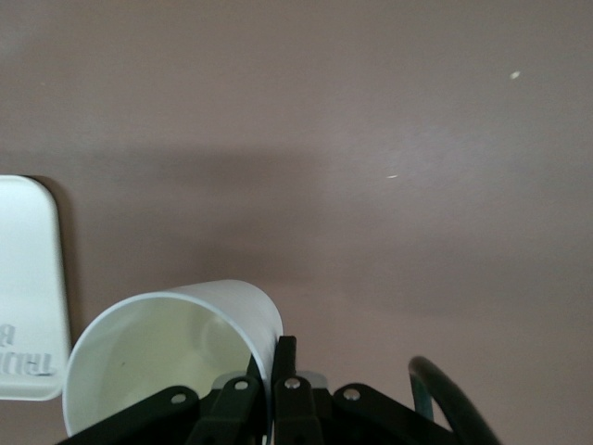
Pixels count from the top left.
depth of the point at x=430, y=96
0.30 metres
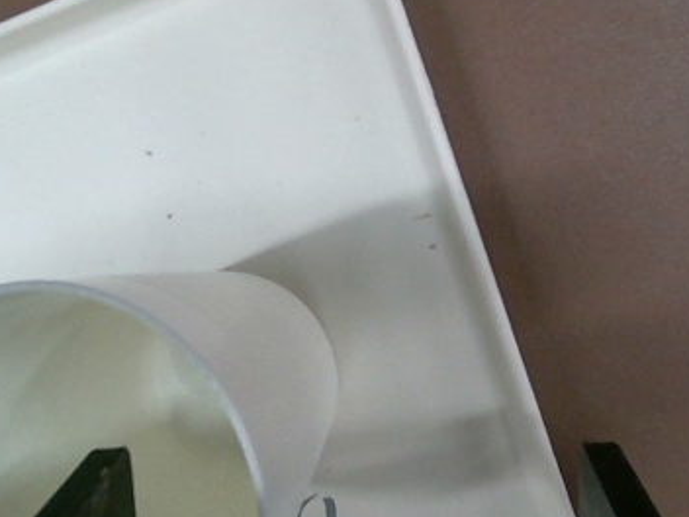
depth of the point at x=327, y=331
0.21 metres
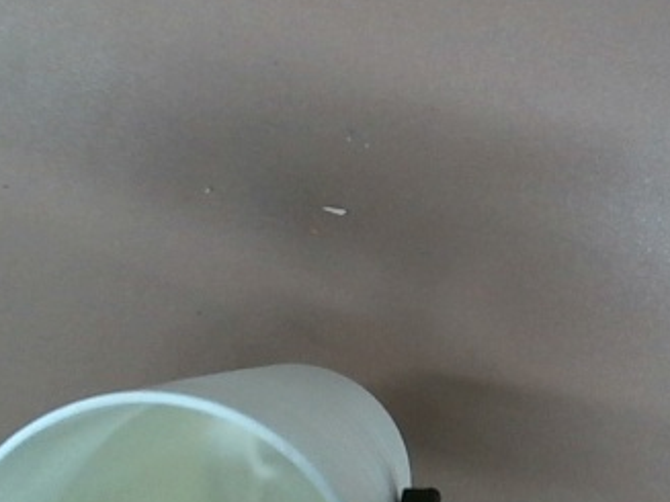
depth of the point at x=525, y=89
0.22 metres
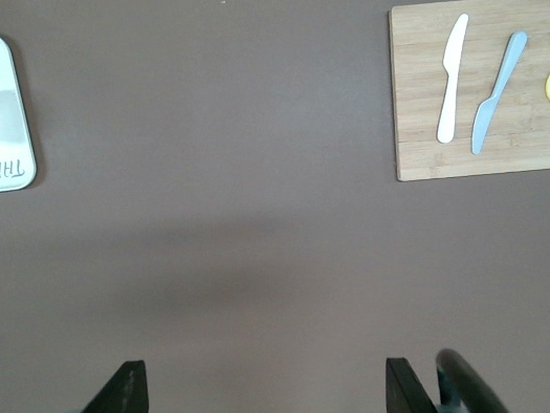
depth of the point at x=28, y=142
0.60 metres
